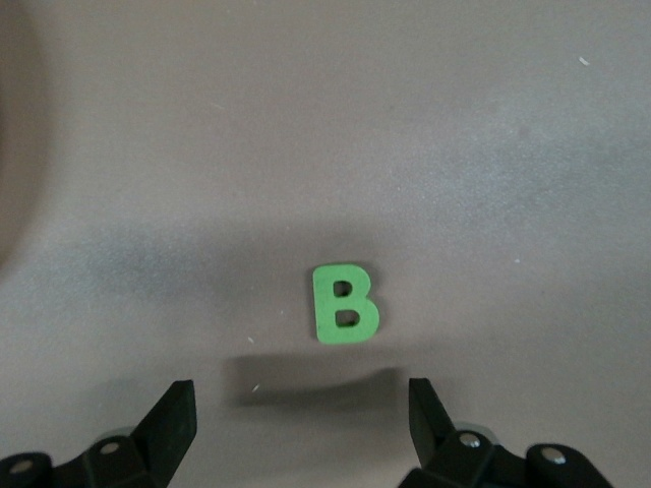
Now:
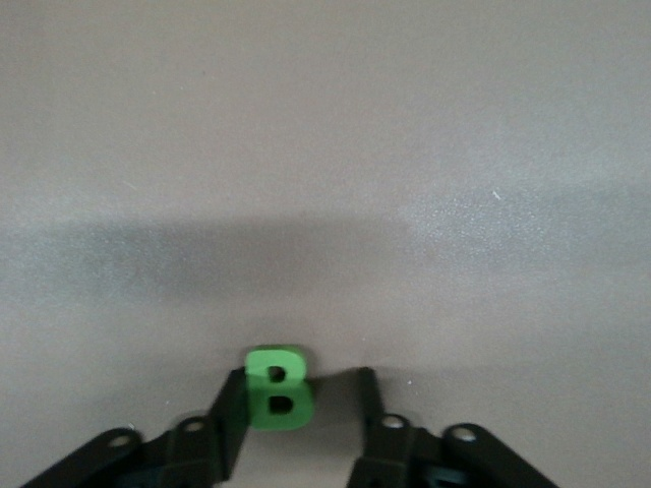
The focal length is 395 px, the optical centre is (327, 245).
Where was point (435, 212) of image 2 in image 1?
[523, 89]
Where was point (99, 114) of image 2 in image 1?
[178, 41]
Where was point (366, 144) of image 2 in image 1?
[445, 32]
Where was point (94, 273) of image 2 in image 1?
[195, 198]
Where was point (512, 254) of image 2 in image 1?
[605, 120]
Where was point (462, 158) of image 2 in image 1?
[543, 30]
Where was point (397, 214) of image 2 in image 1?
[484, 96]
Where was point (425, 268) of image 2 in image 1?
[519, 146]
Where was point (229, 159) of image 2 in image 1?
[311, 66]
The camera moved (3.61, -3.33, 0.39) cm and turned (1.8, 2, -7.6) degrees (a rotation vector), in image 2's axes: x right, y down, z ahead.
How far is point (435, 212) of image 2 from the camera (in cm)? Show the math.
In image 1: (523, 89)
Lens distortion: small
Corrected for the turn = (523, 89) rotated by (-1.8, -2, 7.6) degrees = (522, 131)
Shift in x = 522 - 435 = 87 px
Pixels from centre = 522 - 327 = 195 px
Depth = (focal length * move right - pixels from centre * move ahead) / shift = (395 * 3.61 - 195 * 0.39) / 87 = (1425.95 - 76.05) / 87 = 1349.9 / 87 = 15.5 cm
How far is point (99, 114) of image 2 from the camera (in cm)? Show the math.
In image 1: (178, 41)
Lens distortion: small
Corrected for the turn = (178, 41) rotated by (-1.8, -2, 7.6) degrees = (192, 35)
Shift in x = 192 - 99 = 93 px
Pixels from centre = 192 - 327 = -135 px
Depth = (focal length * move right - pixels from centre * move ahead) / shift = (395 * 3.61 - (-135) * 0.39) / 93 = (1425.95 - (-52.65)) / 93 = 1478.6 / 93 = 15.9 cm
